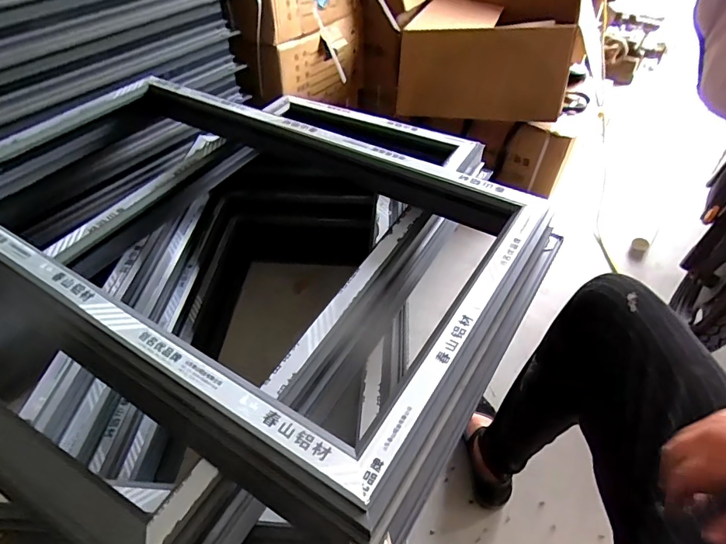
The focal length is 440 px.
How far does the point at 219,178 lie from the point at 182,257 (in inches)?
7.36

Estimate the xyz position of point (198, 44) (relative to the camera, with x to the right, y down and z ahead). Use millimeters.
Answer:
(-399, -548, 1100)

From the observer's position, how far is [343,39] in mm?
1404

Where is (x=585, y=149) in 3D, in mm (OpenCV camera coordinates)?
(699, -380, 1387)

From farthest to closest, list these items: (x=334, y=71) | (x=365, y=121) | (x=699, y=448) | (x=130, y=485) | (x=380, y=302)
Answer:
(x=334, y=71), (x=365, y=121), (x=380, y=302), (x=130, y=485), (x=699, y=448)

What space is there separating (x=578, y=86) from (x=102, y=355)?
170.9 cm

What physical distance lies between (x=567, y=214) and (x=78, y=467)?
143.4cm

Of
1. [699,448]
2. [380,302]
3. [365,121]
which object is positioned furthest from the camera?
[365,121]

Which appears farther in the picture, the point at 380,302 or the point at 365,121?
the point at 365,121

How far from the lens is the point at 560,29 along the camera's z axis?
1251 mm

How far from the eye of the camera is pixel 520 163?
5.009 feet

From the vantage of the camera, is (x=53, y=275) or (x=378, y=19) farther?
(x=378, y=19)

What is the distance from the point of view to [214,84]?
116.7cm

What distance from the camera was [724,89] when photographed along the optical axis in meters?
1.189

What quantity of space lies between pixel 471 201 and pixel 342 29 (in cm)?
102.8

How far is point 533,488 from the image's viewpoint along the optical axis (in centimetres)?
83.0

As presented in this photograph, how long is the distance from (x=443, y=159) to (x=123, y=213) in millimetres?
617

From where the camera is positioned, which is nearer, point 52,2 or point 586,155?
point 52,2

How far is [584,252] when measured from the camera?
1.490m

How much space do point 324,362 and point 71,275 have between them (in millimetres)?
323

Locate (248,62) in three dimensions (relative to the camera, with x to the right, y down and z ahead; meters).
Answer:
(-0.302, -0.548, 1.189)

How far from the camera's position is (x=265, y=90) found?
1273 mm

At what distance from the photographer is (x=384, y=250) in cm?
66.9
